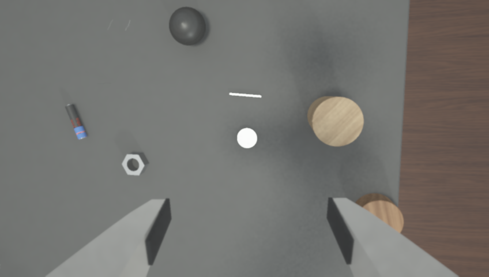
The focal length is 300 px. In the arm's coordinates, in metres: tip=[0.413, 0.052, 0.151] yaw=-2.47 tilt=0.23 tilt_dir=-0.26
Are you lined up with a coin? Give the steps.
Coin: pixel (247, 138)
Going straight down, the gripper lands at: (273, 140)
Offset right in the picture: about -0.031 m
Offset up in the picture: about 0.003 m
Picture right, in the arm's axes = (cos(yaw), sin(yaw)) = (cos(-2.47), sin(-2.47)) = (-0.783, -0.622)
Picture up, in the arm's axes = (-sin(yaw), cos(yaw)) = (0.622, -0.783)
Move = offset right * picture right + offset up * picture up = -0.031 * (-0.783, -0.622) + 0.003 * (0.622, -0.783) = (0.026, 0.017) m
New position = tip + move = (0.413, 0.052) + (0.026, 0.017) = (0.439, 0.069) m
Length of the move = sqrt(0.026^2 + 0.017^2) = 0.031 m
Lined up (within 0.02 m)? 0.031 >= 0.02, so no
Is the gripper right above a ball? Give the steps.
Ball: pixel (187, 26)
Going straight down, the gripper lands at: (273, 140)
Offset right in the picture: about -0.086 m
Offset up in the picture: about 0.125 m
Picture right, in the arm's axes = (cos(yaw), sin(yaw)) = (cos(-2.47), sin(-2.47)) = (-0.783, -0.622)
Picture up, in the arm's axes = (-sin(yaw), cos(yaw)) = (0.622, -0.783)
Move = offset right * picture right + offset up * picture up = -0.086 * (-0.783, -0.622) + 0.125 * (0.622, -0.783) = (0.145, -0.044) m
New position = tip + move = (0.413, 0.052) + (0.145, -0.044) = (0.558, 0.008) m
Length of the move = sqrt(0.145^2 + (-0.044)^2) = 0.152 m
Lined up (within 0.02 m)? 0.152 >= 0.02, so no
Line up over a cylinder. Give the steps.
Cylinder: pixel (335, 120)
Going straight down, the gripper lands at: (273, 140)
Offset right in the picture: about 0.058 m
Offset up in the picture: about 0.032 m
Picture right, in the arm's axes = (cos(yaw), sin(yaw)) = (cos(-2.47), sin(-2.47)) = (-0.783, -0.622)
Picture up, in the arm's axes = (-sin(yaw), cos(yaw)) = (0.622, -0.783)
Move = offset right * picture right + offset up * picture up = 0.058 * (-0.783, -0.622) + 0.032 * (0.622, -0.783) = (-0.026, -0.061) m
New position = tip + move = (0.413, 0.052) + (-0.026, -0.061) = (0.387, -0.009) m
Length of the move = sqrt((-0.026)^2 + (-0.061)^2) = 0.066 m
Lined up before moving (within 0.02 m)? 0.066 >= 0.02, so no
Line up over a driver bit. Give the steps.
Driver bit: pixel (245, 94)
Going straight down, the gripper lands at: (273, 140)
Offset right in the picture: about -0.032 m
Offset up in the picture: about 0.054 m
Picture right, in the arm's axes = (cos(yaw), sin(yaw)) = (cos(-2.47), sin(-2.47)) = (-0.783, -0.622)
Picture up, in the arm's axes = (-sin(yaw), cos(yaw)) = (0.622, -0.783)
Move = offset right * picture right + offset up * picture up = -0.032 * (-0.783, -0.622) + 0.054 * (0.622, -0.783) = (0.059, -0.022) m
New position = tip + move = (0.413, 0.052) + (0.059, -0.022) = (0.472, 0.030) m
Length of the move = sqrt(0.059^2 + (-0.022)^2) = 0.063 m
Lined up before moving (within 0.02 m)? 0.063 >= 0.02, so no
